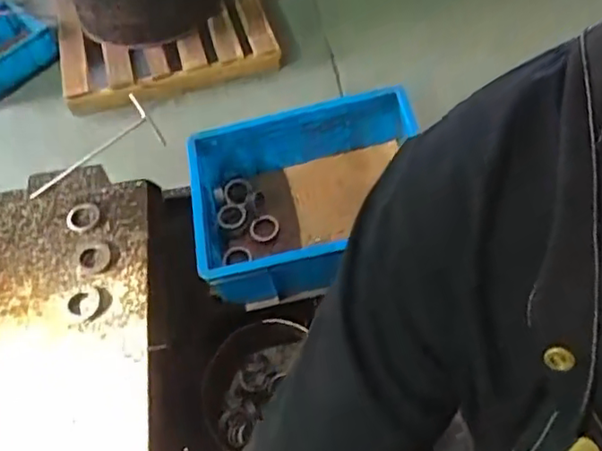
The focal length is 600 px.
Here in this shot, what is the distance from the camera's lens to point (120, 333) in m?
0.741

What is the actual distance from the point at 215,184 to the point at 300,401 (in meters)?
0.650

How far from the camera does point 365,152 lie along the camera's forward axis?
0.929 m

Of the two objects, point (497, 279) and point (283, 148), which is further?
point (283, 148)

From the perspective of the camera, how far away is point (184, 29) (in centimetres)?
223.5

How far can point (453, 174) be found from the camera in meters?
0.256

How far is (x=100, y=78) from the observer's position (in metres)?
2.068

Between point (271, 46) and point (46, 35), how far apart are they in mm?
833

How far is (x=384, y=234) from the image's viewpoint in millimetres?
270

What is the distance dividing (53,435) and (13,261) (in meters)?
0.256

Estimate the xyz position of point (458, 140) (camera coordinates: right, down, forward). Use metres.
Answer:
(0.069, -0.037, 0.265)

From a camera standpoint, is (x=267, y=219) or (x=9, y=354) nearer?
(x=9, y=354)

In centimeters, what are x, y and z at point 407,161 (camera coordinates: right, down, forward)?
(5.1, -3.0, 28.7)

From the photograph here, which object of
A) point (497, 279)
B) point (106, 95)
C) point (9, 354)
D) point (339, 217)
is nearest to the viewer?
point (497, 279)

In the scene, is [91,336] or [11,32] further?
[11,32]

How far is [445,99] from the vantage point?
6.676ft

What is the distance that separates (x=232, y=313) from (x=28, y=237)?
30.0 cm

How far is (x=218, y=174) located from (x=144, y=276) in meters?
0.218

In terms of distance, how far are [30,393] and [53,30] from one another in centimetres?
187.8

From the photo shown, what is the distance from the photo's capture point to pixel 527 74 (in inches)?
10.12

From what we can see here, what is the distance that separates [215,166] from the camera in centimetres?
91.7

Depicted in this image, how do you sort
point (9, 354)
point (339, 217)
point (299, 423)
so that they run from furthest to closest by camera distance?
point (339, 217)
point (9, 354)
point (299, 423)

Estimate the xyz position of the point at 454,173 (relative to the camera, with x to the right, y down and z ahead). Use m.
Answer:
(0.065, -0.022, 0.256)
